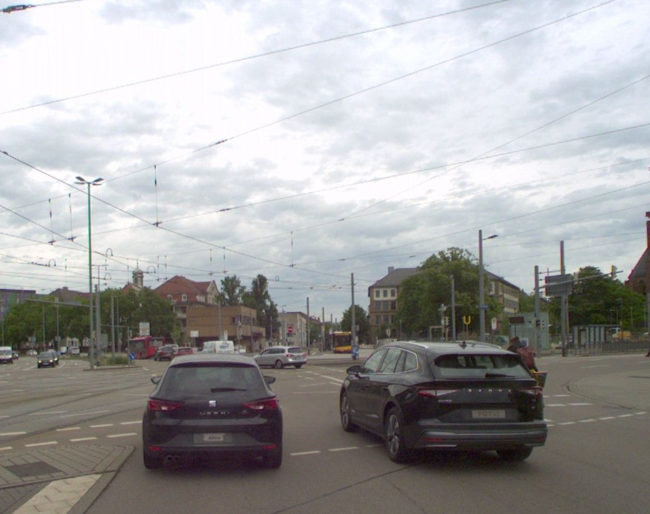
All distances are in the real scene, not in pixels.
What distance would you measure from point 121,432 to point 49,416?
4.01 meters

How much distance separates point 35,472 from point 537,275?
4472cm

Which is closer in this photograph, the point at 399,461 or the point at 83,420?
the point at 399,461

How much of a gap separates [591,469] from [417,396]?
2.38m

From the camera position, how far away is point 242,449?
6.11m

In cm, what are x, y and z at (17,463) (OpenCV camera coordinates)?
(-398, 261, 664)

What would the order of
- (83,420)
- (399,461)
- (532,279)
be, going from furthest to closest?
(532,279), (83,420), (399,461)

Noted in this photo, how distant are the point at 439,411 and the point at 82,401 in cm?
1290

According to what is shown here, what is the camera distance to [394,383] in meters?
7.76

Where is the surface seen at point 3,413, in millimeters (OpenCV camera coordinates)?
(-8064, 3817, 12955)

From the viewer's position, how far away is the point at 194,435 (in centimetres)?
599

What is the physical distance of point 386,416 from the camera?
25.9 ft

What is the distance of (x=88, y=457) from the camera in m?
7.02

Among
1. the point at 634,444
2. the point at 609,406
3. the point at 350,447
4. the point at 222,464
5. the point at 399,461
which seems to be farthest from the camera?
the point at 609,406

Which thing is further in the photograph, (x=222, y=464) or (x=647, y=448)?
(x=647, y=448)

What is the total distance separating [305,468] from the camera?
258 inches

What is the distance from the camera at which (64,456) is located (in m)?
7.10

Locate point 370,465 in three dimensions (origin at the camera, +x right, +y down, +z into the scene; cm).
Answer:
(55, 264, 712)

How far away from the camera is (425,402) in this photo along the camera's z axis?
6.72 metres

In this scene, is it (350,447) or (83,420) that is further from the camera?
(83,420)

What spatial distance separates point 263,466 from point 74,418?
24.7 feet

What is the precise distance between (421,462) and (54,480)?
4433 millimetres

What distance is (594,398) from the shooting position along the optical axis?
53.8 feet
